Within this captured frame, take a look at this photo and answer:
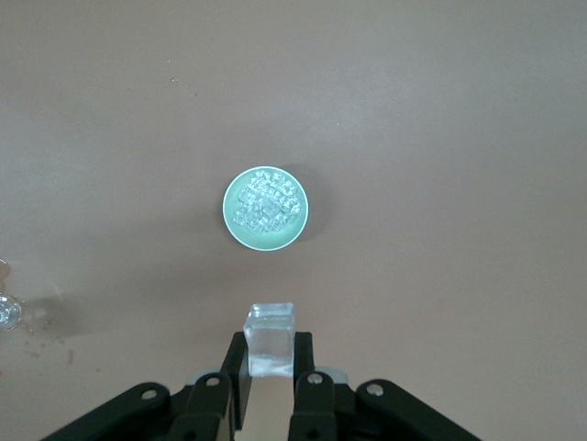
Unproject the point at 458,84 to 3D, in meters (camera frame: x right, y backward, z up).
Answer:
(0.264, -0.572, 0.223)

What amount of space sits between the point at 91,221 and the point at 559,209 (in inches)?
32.04

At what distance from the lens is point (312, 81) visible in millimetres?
569

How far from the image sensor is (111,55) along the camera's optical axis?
56.0 cm

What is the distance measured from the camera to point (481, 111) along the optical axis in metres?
0.58

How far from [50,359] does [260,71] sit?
64.7 cm

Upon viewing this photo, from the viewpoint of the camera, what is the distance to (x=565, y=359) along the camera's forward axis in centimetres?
66.8

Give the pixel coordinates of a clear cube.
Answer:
[271, 335]

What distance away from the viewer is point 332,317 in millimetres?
646

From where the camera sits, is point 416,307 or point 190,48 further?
point 416,307

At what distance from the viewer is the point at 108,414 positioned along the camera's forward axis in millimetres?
99

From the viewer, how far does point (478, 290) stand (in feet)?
2.10

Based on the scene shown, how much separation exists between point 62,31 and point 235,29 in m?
0.27

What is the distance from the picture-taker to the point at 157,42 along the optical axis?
55.7cm

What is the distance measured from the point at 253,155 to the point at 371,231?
0.785ft

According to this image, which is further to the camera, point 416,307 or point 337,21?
point 416,307

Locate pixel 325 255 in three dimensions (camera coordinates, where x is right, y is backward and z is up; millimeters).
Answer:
(52, -624, -59)
